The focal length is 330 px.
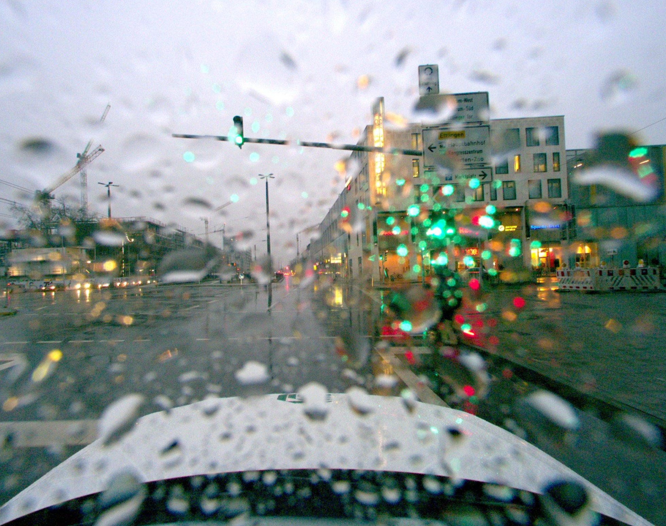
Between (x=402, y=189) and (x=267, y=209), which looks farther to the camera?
(x=267, y=209)

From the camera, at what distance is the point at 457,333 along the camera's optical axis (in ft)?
17.9

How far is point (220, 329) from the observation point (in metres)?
8.26

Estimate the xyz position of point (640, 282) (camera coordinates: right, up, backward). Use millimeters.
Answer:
(13077, -842, -15659)

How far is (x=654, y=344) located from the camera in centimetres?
620

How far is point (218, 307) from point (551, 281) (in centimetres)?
3107

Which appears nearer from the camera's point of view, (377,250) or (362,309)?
(377,250)

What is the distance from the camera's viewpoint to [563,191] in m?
47.5

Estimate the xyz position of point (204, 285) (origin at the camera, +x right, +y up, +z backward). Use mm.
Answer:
(-15233, -2603, -37396)

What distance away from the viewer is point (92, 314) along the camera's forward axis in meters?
11.3

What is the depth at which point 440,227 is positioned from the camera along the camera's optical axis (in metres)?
49.5

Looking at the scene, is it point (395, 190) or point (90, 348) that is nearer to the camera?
point (90, 348)

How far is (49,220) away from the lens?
67294 mm

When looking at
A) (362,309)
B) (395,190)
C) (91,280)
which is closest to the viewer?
(395,190)

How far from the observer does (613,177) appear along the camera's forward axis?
2025 inches

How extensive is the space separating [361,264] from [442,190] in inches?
1622

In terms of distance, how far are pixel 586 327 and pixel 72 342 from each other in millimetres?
11376

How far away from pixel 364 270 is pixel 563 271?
112 feet

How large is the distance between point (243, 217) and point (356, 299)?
2584 centimetres

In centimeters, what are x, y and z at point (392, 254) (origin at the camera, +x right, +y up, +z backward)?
(870, 132, -5183)

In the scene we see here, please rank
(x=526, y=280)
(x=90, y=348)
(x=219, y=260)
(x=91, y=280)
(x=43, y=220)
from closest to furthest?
1. (x=90, y=348)
2. (x=526, y=280)
3. (x=219, y=260)
4. (x=91, y=280)
5. (x=43, y=220)

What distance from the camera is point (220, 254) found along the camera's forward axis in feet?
122

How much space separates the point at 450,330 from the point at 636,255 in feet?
48.6
